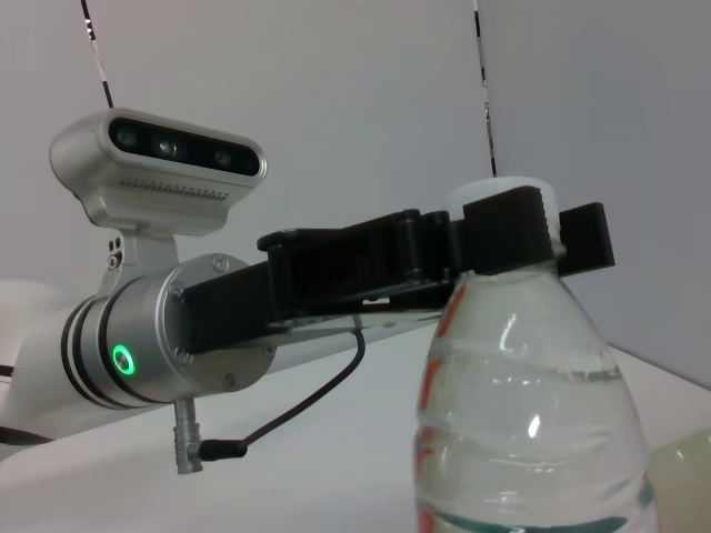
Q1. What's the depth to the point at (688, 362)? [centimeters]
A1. 60.3 centimeters.

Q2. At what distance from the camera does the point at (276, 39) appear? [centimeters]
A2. 70.1 centimeters.

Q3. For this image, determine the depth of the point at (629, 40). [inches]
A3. 22.3 inches.

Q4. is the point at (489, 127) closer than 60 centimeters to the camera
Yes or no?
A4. No.

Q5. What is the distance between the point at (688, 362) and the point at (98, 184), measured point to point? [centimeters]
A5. 53.9 centimeters.

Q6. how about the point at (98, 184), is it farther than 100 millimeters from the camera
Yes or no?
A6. Yes.

